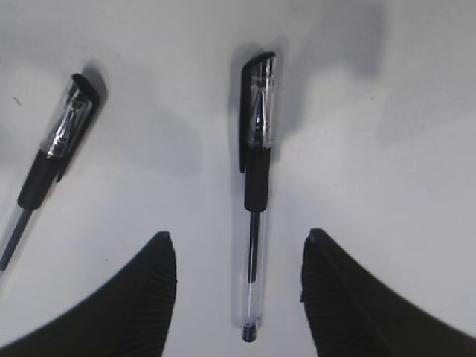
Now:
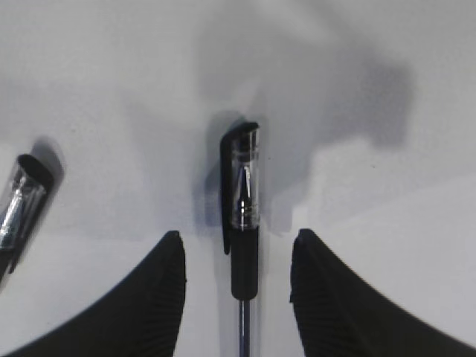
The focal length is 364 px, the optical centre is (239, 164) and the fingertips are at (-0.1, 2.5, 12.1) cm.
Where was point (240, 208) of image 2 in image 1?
[256, 129]
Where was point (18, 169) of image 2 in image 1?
[72, 83]
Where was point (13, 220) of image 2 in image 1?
[65, 130]
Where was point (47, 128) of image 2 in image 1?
[96, 51]
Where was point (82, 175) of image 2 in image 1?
[124, 97]
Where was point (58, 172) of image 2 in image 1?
[103, 94]
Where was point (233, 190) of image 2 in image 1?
[250, 112]
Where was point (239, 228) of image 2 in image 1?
[254, 148]
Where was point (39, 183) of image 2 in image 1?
[89, 99]
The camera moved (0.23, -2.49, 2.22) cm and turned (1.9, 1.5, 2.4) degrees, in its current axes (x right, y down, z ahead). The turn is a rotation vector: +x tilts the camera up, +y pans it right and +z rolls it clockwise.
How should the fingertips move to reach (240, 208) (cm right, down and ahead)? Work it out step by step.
In image 1: (256, 129)
Lens distortion: small
Corrected for the turn = (256, 129) rotated by (-1.9, -1.5, -2.4) degrees = (245, 141)
Shift in y = 141 - 208 = -67 px
Pixels from centre = 141 - 164 = -23 px
Depth = (focal length * move down - pixels from centre * move ahead) / shift = (364 * (-2.49) - (-23) * 2.22) / (-67) = (-906.36 - (-51.06)) / (-67) = -855.3 / (-67) = 12.8 cm
Right of the camera = (x - centre x) * depth / focal length = (240 - 239) * 12.8 / 364 = 0.0 cm
Down from the camera = (y - centre y) * depth / focal length = (208 - 164) * 12.8 / 364 = 1.5 cm
Offset = (right, down, depth) - fingertips = (0.0, 1.5, 12.8) - (-0.1, 2.5, 12.1) = (0.1, -1.0, 0.7) cm
If I closed now, would that point be between the fingertips? maybe
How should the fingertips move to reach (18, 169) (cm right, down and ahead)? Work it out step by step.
In image 1: (72, 83)
Lens distortion: small
Corrected for the turn = (72, 83) rotated by (-1.9, -1.5, -2.4) degrees = (58, 102)
Shift in y = 102 - 169 = -67 px
Pixels from centre = 102 - 164 = -62 px
Depth = (focal length * move down - pixels from centre * move ahead) / shift = (364 * (-2.49) - (-62) * 2.22) / (-67) = (-906.36 - (-137.64)) / (-67) = -768.72 / (-67) = 11.5 cm
Right of the camera = (x - centre x) * depth / focal length = (18 - 239) * 11.5 / 364 = -7.0 cm
Down from the camera = (y - centre y) * depth / focal length = (169 - 164) * 11.5 / 364 = 0.2 cm
Offset = (right, down, depth) - fingertips = (-7.0, 0.2, 11.5) - (-0.1, 2.5, 12.1) = (-6.9, -2.3, -0.6) cm
If I closed now, would that point be between the fingertips? no
